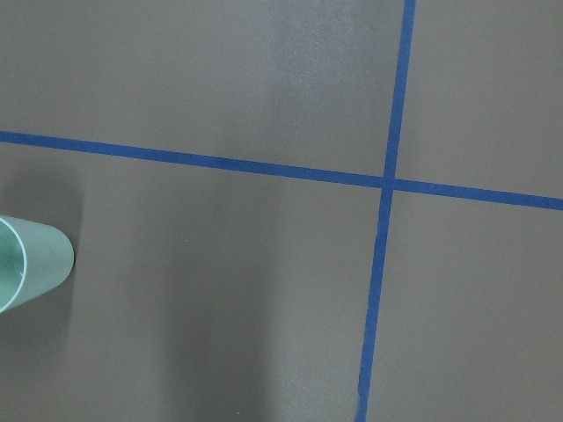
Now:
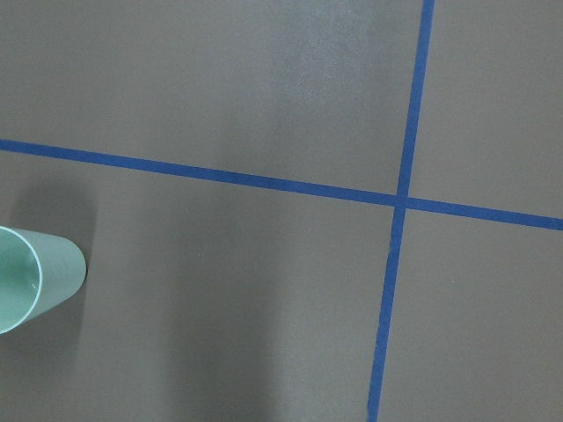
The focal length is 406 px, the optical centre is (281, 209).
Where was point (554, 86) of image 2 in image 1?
[539, 65]
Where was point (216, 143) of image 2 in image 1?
[203, 129]
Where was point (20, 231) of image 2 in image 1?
[7, 219]
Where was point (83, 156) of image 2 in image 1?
[69, 145]
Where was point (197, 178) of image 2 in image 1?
[184, 164]
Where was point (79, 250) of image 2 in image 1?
[66, 237]
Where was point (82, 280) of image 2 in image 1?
[70, 268]
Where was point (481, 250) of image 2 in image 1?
[469, 230]
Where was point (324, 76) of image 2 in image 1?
[309, 59]
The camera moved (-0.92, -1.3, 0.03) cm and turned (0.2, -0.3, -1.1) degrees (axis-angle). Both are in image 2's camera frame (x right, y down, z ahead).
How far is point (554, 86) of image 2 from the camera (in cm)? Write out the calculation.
Same point in image 1: (539, 65)
Lens distortion: small
Without the rotation = (539, 65) rotated by (-0.2, 0.3, 1.1) degrees = (544, 71)
Disparity in y = 71 - 86 = -15 px
Pixels from centre = 71 - 209 = -138 px
Depth = (focal length * move down - pixels from centre * move ahead) / disparity = (406 * (-1.3) - (-138) * 0.03) / (-15) = (-527.8 - (-4.14)) / (-15) = -523.66 / (-15) = 34.9 cm
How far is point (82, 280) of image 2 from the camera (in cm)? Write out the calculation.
Same point in image 1: (70, 268)
Lens distortion: small
Without the rotation = (70, 268) rotated by (-0.2, 0.3, 1.1) degrees = (71, 265)
Disparity in y = 265 - 280 = -15 px
Pixels from centre = 265 - 209 = 56 px
Depth = (focal length * move down - pixels from centre * move ahead) / disparity = (406 * (-1.3) - 56 * 0.03) / (-15) = (-527.8 - 1.68) / (-15) = -529.48 / (-15) = 35.3 cm
